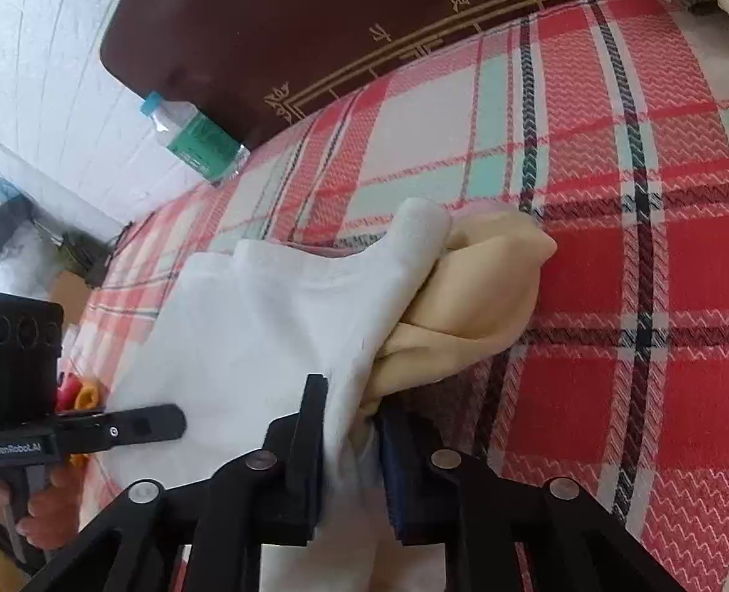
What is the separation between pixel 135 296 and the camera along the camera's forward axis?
506 millimetres

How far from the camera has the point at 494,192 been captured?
0.15 meters

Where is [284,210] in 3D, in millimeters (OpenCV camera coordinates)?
(-59, -63, 275)

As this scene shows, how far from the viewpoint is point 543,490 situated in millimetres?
67

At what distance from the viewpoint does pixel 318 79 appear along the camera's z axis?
0.32m

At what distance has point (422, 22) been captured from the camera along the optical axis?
23.2cm

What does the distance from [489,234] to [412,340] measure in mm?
37

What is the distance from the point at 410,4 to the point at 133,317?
494 mm

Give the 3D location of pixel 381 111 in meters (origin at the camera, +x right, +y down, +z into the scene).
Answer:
(0.012, -0.125, 0.242)

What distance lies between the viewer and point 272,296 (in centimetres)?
15.6

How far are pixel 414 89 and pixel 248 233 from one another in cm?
17.0

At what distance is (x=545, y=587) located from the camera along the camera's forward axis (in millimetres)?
50

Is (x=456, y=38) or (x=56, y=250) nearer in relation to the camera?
(x=456, y=38)

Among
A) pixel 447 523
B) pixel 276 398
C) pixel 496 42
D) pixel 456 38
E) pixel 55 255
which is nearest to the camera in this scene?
pixel 447 523

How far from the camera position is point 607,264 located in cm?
11.0

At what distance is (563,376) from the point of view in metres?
0.11

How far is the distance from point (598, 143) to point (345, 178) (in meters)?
0.15

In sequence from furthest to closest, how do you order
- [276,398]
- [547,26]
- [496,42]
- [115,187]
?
[115,187] > [496,42] > [547,26] > [276,398]

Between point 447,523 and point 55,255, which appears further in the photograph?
point 55,255

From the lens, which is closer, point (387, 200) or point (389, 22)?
point (387, 200)

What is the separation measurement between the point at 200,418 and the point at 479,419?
0.12m

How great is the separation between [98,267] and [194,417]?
0.94 meters

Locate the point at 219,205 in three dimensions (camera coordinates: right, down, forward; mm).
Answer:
(-157, -99, 393)
